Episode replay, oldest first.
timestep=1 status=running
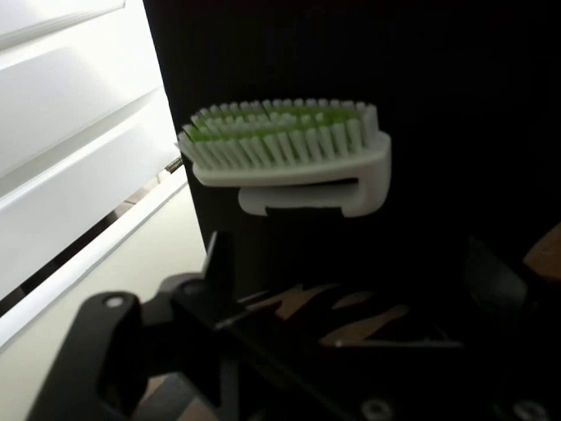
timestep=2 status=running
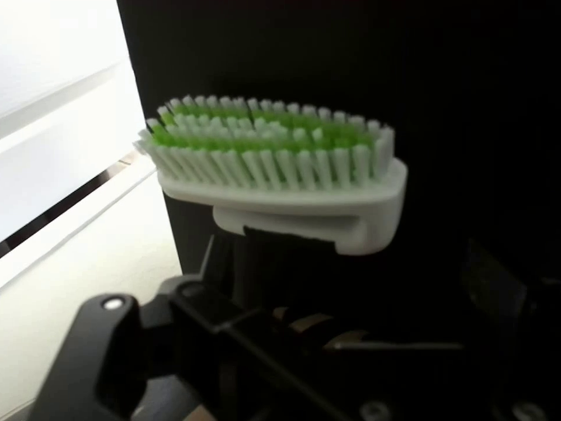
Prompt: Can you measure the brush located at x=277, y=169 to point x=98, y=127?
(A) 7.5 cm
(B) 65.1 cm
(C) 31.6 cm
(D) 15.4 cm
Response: (B) 65.1 cm

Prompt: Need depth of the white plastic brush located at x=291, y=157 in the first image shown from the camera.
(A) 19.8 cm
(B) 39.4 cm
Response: (A) 19.8 cm

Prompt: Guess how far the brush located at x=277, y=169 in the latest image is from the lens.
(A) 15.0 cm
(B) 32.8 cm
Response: (A) 15.0 cm

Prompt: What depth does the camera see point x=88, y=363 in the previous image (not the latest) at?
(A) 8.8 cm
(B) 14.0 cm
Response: (A) 8.8 cm

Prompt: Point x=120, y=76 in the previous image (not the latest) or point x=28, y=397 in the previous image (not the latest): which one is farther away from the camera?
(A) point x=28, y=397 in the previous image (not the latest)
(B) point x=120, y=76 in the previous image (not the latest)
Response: (B) point x=120, y=76 in the previous image (not the latest)

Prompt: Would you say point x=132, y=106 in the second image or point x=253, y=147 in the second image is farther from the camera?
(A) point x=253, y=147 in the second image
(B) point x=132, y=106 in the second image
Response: (B) point x=132, y=106 in the second image

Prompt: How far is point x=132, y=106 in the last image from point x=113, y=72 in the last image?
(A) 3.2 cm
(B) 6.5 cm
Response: (B) 6.5 cm

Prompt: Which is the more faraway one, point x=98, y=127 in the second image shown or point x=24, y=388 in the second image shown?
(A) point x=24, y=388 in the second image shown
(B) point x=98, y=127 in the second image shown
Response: (B) point x=98, y=127 in the second image shown

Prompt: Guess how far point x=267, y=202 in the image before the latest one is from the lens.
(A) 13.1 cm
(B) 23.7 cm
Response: (B) 23.7 cm

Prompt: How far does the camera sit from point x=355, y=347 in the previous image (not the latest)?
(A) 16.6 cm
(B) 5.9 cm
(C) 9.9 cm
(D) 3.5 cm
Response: (C) 9.9 cm

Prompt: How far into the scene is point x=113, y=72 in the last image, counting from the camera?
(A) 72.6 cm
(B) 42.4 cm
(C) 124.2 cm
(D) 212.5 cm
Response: (A) 72.6 cm

